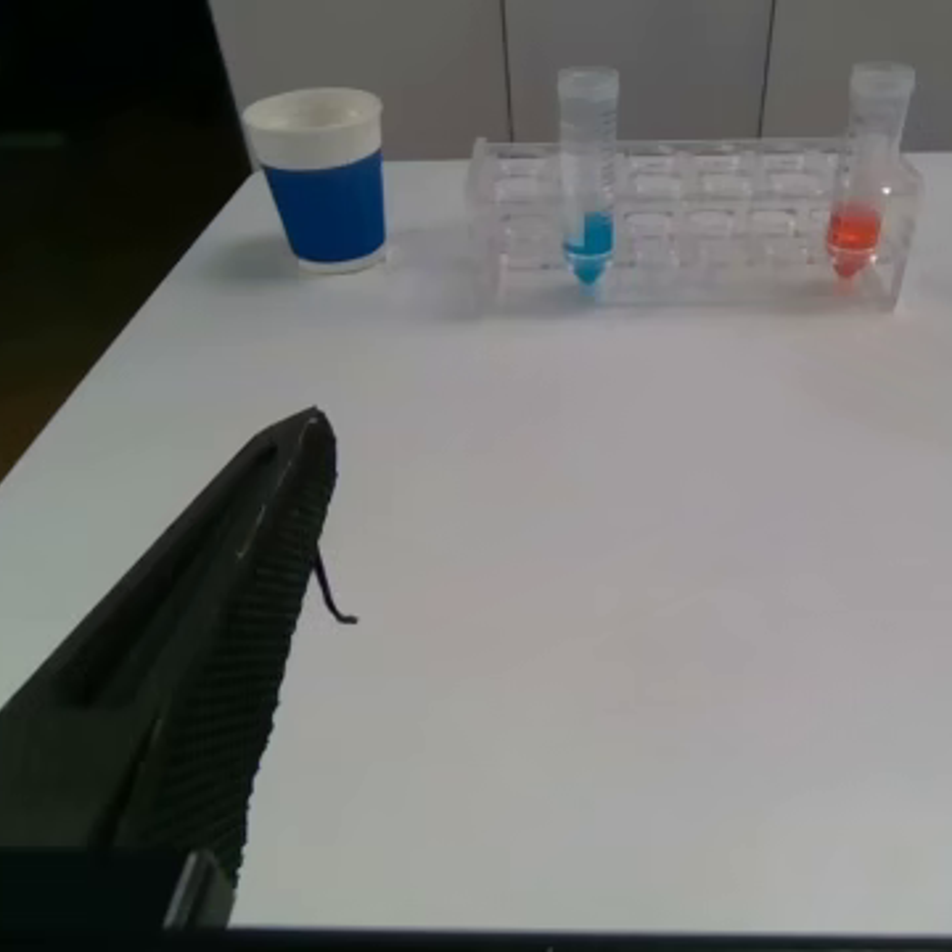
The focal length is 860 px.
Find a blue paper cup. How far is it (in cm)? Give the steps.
Pixel: (316, 133)
Endpoints: (311, 91), (318, 271)
Apparent size = √((318 − 311)² + (271 − 91)²) = 180 px
Physical size ≈ 10.6 cm
Distance from the camera = focal length × physical size / apparent size = 860 × 10.6 / 180 = 50.6 cm
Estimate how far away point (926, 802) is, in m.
0.260
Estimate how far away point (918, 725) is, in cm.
28.0
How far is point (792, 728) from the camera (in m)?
0.280
